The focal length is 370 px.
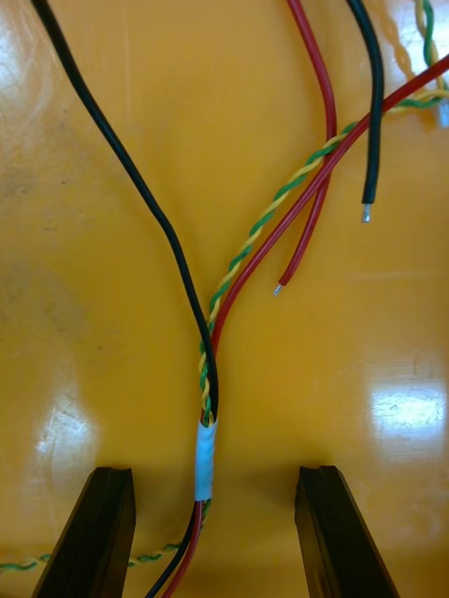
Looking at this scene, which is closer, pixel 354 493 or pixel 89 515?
pixel 89 515

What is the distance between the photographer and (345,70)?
0.071 meters

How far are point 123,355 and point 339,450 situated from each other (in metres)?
0.064

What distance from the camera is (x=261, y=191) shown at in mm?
78

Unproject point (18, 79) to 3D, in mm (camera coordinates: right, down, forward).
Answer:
(-38, -42, 69)

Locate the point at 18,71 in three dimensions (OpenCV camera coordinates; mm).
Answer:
(-37, -43, 69)

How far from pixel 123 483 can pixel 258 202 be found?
0.252 feet

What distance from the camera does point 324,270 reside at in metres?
0.085

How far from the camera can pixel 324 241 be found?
0.082m

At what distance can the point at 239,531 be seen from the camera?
0.110m

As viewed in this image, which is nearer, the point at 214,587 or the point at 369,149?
the point at 369,149

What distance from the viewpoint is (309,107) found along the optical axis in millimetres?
73

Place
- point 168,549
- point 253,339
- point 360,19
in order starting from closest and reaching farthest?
point 360,19
point 253,339
point 168,549

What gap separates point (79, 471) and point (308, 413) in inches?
2.51

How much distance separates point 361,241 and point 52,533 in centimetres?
11.7

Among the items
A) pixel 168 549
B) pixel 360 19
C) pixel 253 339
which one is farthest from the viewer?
pixel 168 549

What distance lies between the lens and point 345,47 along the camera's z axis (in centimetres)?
7.0

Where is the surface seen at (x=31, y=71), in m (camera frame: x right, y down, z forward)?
(-0.035, -0.043, 0.069)

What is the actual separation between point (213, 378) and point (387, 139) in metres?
0.065

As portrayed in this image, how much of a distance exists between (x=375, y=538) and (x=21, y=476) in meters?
0.107

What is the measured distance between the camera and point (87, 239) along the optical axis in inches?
3.14

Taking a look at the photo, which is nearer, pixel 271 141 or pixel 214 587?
pixel 271 141

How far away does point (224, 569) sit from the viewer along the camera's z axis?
11.4cm
